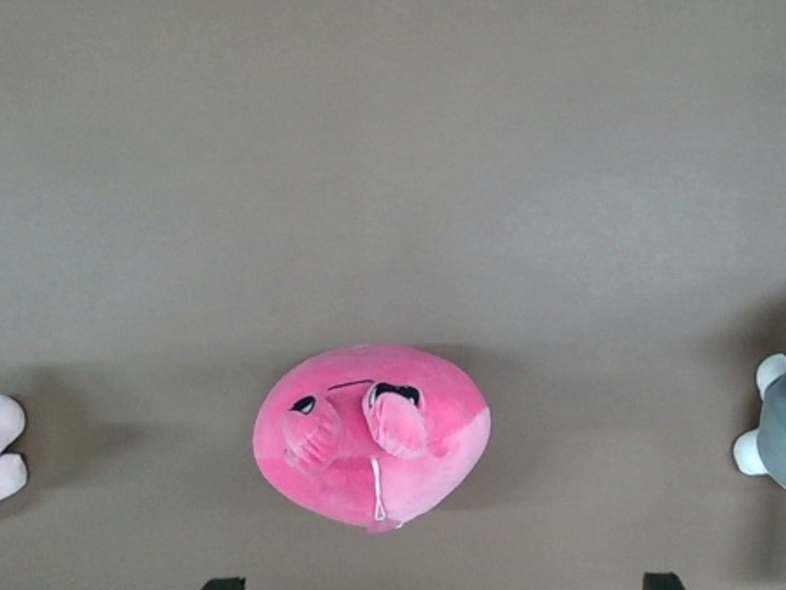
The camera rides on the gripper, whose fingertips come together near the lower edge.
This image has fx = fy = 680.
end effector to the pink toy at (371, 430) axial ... 276 mm.
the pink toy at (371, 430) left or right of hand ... Left.
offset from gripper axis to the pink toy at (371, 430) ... Left by 64 mm / down by 30 mm.
